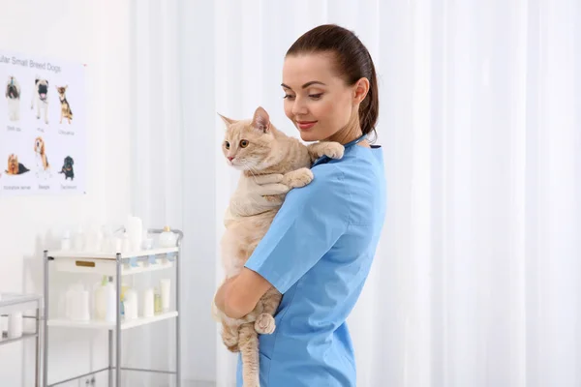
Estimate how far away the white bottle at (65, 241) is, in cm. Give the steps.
Edge pixels: (65, 230), (65, 250)
True span ~ 9.0 cm
Span in the image = 250 - 230 = 20 px
Focal length ~ 680 px
Depth = focal length * true span / span in the image = 680 * 9.0 / 20 = 306.0 cm
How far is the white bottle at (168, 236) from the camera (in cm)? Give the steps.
Edge pixels: (167, 226), (167, 247)
True span ~ 10.0 cm
Span in the image = 247 - 226 = 21 px
Depth = focal length * true span / span in the image = 680 * 10.0 / 21 = 323.8 cm
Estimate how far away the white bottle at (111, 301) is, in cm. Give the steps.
Edge pixels: (110, 280), (110, 321)
True span ~ 17.6 cm
Span in the image = 321 - 280 = 41 px
Depth = focal length * true span / span in the image = 680 * 17.6 / 41 = 291.9 cm
